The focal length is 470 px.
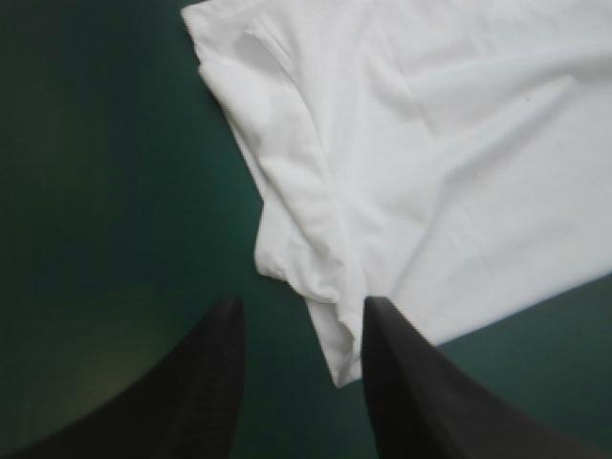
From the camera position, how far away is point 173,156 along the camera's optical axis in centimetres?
36.3

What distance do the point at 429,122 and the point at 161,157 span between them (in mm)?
208

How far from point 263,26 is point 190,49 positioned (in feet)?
0.200

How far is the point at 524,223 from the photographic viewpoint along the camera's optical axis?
1.149 ft

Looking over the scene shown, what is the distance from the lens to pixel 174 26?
38.5cm

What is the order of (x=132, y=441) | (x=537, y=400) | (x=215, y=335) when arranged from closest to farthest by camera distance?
(x=132, y=441)
(x=215, y=335)
(x=537, y=400)

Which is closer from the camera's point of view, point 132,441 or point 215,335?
point 132,441

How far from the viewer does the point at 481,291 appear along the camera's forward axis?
1.114 feet

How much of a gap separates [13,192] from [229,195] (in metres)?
0.161

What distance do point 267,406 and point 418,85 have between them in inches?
10.33

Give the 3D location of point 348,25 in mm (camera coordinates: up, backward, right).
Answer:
(145, -381, 37)

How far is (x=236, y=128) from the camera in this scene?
1.204ft

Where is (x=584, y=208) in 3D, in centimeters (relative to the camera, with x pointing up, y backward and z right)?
(-0.2, -35.2, 20.8)

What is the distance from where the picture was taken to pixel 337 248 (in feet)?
1.101

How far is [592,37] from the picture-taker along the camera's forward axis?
0.381m

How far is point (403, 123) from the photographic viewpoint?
36.5cm

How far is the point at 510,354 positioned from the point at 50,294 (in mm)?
328

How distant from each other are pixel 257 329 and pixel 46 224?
0.175m

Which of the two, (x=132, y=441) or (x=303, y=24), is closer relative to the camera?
(x=132, y=441)

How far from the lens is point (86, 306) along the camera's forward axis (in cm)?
34.1

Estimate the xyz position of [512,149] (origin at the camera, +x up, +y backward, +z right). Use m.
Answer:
(0.043, -0.362, 0.159)

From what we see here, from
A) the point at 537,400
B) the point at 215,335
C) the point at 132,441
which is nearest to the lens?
the point at 132,441

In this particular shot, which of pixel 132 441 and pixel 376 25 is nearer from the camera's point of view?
pixel 132 441
